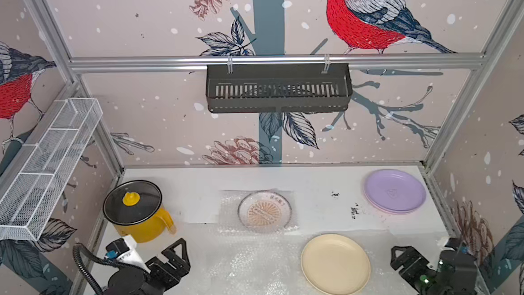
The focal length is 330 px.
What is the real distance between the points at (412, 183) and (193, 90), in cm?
81.2
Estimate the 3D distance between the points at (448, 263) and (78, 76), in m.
1.07
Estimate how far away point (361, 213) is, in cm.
109.7
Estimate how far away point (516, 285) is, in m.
0.84
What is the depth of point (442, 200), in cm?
118.9
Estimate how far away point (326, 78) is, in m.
0.95
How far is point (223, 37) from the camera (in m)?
0.93
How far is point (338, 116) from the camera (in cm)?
112.9
